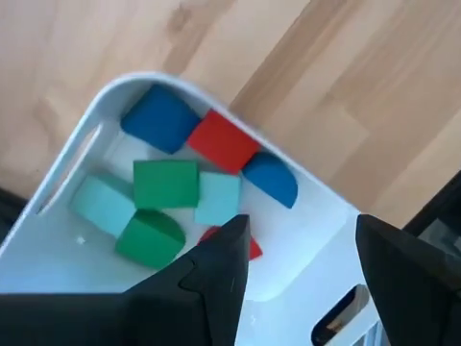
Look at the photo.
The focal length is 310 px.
If a caption for this image read 'the cyan block at 103,203 is on the right, the red block at 221,142 is on the left', would the caption contain an error? yes
To keep clear of the blue block at 160,120, should the operator jog the gripper to the left or right, as seen in the camera image? right
If the red block at 221,142 and the cyan block at 103,203 traded places, would the cyan block at 103,203 end up to the right or left of the red block at 221,142? right
